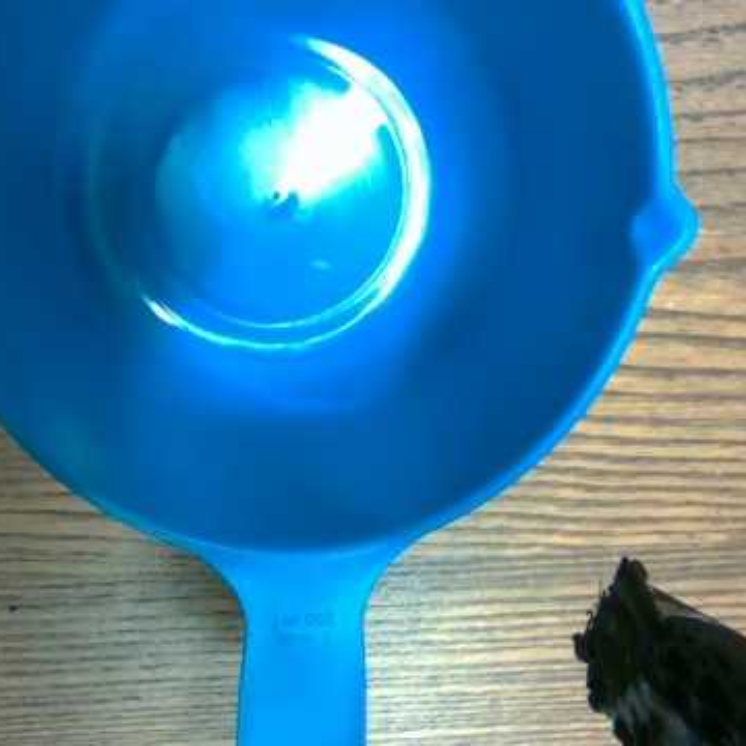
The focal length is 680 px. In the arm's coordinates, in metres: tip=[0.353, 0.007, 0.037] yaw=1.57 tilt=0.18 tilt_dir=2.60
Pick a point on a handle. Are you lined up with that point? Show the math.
Handle: at (303, 591)
Spot straight below the gripper: (283, 612)
Offset right in the image: about 0.003 m
Offset up in the image: about 0.005 m
Image right, in the arm's axes = (cos(yaw), sin(yaw)) = (cos(1.57), sin(1.57)) = (0.001, 1.000)
Image up, in the arm's axes = (-sin(yaw), cos(yaw)) = (-1.000, 0.001)
Move = offset right * image right + offset up * image up = 0.003 * (0.001, 1.000) + 0.005 * (-1.000, 0.001) = (-0.005, 0.003) m
Goal = tip + move = (0.353, 0.007) + (-0.005, 0.003) = (0.348, 0.010) m
Length of the move = sqrt((-0.005)^2 + 0.003^2) = 0.006 m
Lined up (within 0.02 m)? 0.006 < 0.02, so yes
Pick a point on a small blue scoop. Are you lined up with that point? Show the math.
Small blue scoop: at (284, 228)
Spot straight below the gripper: (283, 612)
Offset right in the image: about 0.003 m
Offset up in the image: about 0.050 m
Image right, in the arm's axes = (cos(yaw), sin(yaw)) = (cos(1.57), sin(1.57)) = (0.001, 1.000)
Image up, in the arm's axes = (-sin(yaw), cos(yaw)) = (-1.000, 0.001)
Move = offset right * image right + offset up * image up = 0.003 * (0.001, 1.000) + 0.050 * (-1.000, 0.001) = (-0.050, 0.003) m
Goal = tip + move = (0.353, 0.007) + (-0.050, 0.003) = (0.303, 0.010) m
Length of the move = sqrt((-0.050)^2 + 0.003^2) = 0.050 m
Lined up (within 0.02 m)? 0.050 >= 0.02, so no
